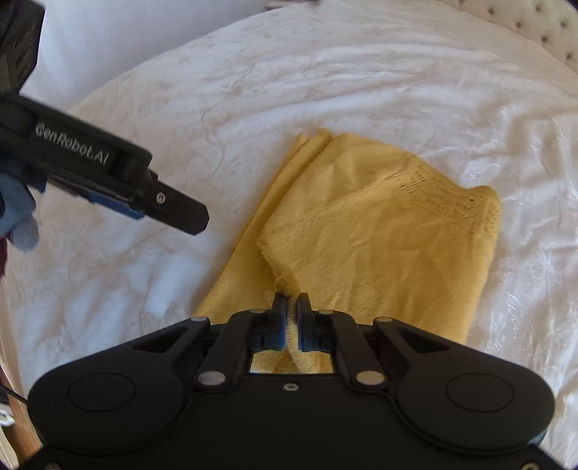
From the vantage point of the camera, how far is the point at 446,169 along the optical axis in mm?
256

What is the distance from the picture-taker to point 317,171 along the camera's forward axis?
0.25 metres

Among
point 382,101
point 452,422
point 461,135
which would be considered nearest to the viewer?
point 452,422

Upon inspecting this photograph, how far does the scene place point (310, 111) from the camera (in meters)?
0.32

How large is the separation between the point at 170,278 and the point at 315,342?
0.540 ft

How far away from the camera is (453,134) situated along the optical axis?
28.7 centimetres

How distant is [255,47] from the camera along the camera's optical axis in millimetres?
452

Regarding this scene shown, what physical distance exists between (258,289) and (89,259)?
195 mm

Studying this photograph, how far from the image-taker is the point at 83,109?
363 mm

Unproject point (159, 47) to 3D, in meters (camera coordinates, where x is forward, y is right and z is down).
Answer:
(0.917, -0.619, -0.875)

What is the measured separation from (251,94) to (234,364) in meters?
0.38

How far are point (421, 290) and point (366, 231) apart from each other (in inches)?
2.51

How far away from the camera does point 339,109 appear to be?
0.32 meters

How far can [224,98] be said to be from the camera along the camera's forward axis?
13.99 inches

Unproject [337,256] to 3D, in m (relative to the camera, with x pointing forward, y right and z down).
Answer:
(0.191, 0.032, 0.015)

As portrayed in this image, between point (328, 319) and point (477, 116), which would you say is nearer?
point (328, 319)

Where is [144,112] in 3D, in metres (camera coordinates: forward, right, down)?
(0.354, -0.237, -0.197)

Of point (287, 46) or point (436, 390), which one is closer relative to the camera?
point (436, 390)

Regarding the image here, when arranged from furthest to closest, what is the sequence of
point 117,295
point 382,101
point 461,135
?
1. point 382,101
2. point 461,135
3. point 117,295

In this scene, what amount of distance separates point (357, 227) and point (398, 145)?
13.4 centimetres

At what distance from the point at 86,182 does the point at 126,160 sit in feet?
0.07

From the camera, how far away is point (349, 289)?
176 mm

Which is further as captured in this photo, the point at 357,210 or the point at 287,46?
the point at 287,46
